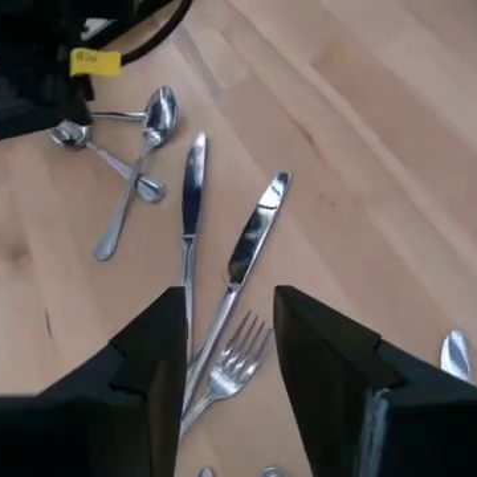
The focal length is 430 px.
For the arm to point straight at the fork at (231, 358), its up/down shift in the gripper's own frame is fifteen centimetres down.
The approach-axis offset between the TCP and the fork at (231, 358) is eighteen centimetres.
